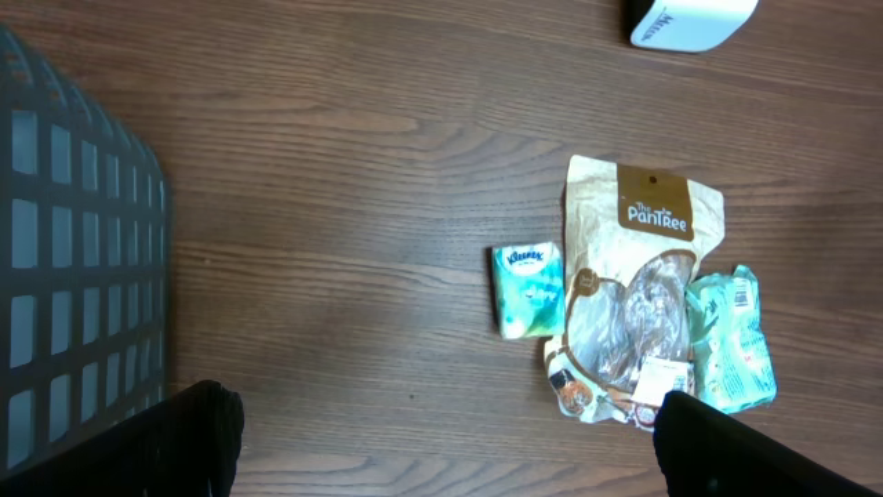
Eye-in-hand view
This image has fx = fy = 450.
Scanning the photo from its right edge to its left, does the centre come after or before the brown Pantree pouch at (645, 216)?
After
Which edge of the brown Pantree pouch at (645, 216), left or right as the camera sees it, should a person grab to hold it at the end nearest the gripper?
Left
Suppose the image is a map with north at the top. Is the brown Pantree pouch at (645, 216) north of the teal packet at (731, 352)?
Yes
